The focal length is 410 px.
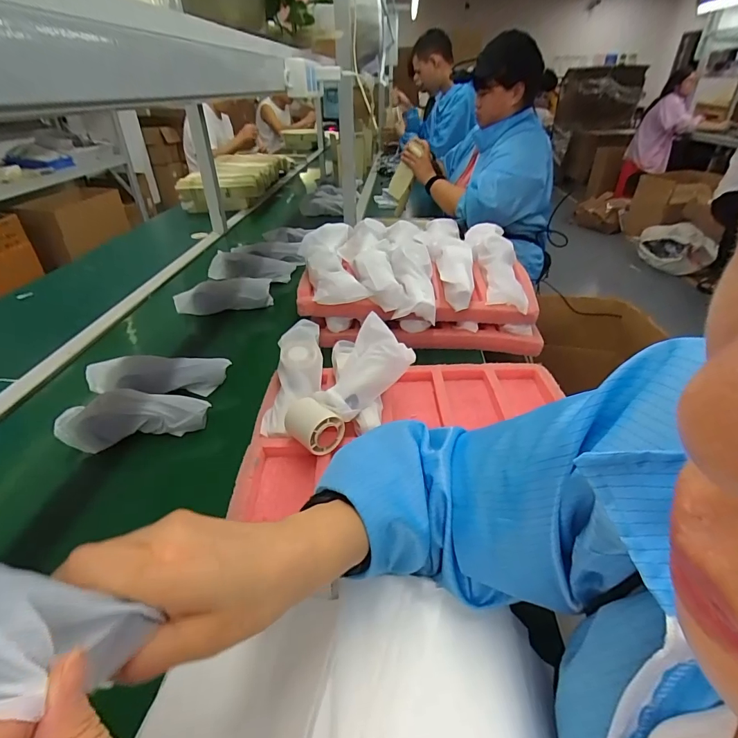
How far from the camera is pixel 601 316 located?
4.328 ft

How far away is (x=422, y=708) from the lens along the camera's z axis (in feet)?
0.966

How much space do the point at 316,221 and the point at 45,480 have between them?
1.405 metres

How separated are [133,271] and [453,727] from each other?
119.2 centimetres

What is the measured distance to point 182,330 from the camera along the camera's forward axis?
850mm

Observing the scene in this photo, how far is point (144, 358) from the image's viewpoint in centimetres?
62.0

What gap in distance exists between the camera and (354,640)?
322 millimetres

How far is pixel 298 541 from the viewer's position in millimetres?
260

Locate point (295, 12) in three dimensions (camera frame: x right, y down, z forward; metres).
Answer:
(-0.119, -0.583, 0.674)

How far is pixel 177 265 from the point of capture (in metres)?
1.032

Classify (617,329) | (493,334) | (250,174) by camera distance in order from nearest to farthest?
(493,334) < (617,329) < (250,174)

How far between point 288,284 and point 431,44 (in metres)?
1.445

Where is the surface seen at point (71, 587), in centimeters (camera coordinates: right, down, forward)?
(-12.9, 9.5, 17.9)

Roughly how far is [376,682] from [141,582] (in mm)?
203

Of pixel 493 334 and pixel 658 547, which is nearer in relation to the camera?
pixel 658 547

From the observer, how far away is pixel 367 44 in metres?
1.147

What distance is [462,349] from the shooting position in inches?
29.38

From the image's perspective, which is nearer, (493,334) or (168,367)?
(168,367)

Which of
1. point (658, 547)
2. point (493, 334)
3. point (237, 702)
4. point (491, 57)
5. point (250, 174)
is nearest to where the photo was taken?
point (658, 547)

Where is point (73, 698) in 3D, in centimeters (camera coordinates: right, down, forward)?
(-9.9, 11.0, 13.8)

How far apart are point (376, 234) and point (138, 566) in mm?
786

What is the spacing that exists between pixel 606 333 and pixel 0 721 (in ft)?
4.898
